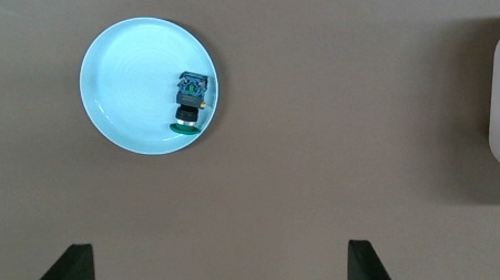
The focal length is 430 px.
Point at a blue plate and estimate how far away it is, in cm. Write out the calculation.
Location: (138, 58)
Edge pixels: (101, 132), (196, 38)
Size in pixels = sqrt((196 - 101)^2 + (132 - 38)^2) = 134 px
Actual size ≈ 18.3 cm
Distance from the camera = focal length * actual size / size in pixels = 430 * 18.3 / 134 = 58.7 cm
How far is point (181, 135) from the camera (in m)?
0.585
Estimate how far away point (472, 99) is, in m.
0.559
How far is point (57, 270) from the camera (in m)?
0.128
